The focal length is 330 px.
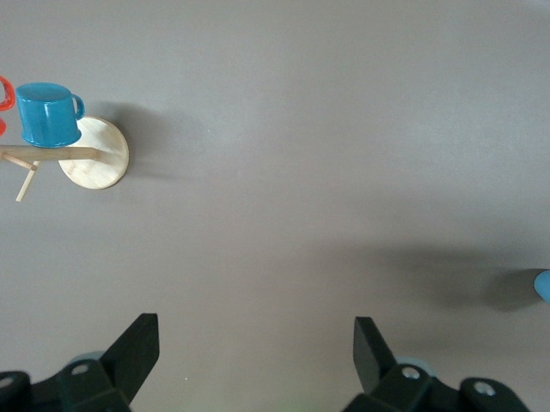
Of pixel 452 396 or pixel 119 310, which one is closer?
pixel 452 396

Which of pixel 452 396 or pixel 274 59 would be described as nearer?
pixel 452 396

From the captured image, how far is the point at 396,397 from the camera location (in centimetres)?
9.3

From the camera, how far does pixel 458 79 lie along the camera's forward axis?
1.849 ft

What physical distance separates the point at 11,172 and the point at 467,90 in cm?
84.6

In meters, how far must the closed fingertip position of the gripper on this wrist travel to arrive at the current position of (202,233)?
0.486

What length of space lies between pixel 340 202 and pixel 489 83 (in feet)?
1.056

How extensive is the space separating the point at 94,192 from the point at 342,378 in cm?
61.0

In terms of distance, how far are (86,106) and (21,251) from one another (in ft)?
1.051

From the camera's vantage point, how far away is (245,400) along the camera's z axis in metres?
0.689

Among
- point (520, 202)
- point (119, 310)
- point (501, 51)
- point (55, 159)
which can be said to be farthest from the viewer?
point (119, 310)

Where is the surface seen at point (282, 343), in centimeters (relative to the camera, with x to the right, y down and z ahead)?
(0.9, 26.8, 66.3)

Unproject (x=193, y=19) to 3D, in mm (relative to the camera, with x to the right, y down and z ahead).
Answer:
(-144, -327, 567)

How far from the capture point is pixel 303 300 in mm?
645

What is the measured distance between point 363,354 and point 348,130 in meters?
0.500

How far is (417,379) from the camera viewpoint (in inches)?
3.96

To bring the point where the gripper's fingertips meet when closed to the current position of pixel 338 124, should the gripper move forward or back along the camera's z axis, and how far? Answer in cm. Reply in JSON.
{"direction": "forward", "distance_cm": 42.2}

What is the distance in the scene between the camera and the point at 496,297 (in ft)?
2.053

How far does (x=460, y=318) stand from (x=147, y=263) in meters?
0.615

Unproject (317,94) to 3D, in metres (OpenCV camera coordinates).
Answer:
(0.069, -0.200, 0.579)

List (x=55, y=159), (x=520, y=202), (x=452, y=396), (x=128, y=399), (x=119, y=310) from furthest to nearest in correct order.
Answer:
(x=119, y=310) → (x=520, y=202) → (x=55, y=159) → (x=128, y=399) → (x=452, y=396)

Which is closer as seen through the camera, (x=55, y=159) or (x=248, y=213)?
(x=55, y=159)

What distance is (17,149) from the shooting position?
1.406 feet

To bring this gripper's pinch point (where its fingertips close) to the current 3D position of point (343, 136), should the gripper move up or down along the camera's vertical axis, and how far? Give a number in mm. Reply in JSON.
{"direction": "up", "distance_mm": 191}

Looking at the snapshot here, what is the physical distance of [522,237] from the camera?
60.4 centimetres

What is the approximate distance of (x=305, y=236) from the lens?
2.044 ft

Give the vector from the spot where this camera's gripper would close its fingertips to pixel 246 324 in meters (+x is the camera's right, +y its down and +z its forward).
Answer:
(-0.052, 0.166, 0.495)
